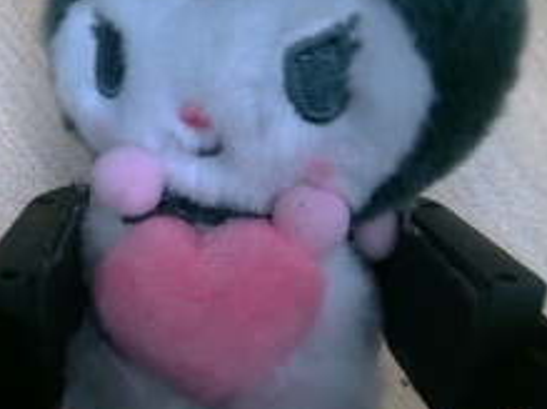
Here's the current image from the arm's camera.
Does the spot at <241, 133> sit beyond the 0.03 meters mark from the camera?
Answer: yes
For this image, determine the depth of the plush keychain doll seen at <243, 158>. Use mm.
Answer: Approximately 73 millimeters.
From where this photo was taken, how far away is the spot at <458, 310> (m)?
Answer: The camera is 0.076 meters from the spot at <458, 310>.
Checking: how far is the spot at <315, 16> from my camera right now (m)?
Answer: Around 0.068 meters.
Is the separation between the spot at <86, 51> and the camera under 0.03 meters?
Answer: no
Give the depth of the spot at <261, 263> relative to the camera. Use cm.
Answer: It's about 7.2 centimeters away.
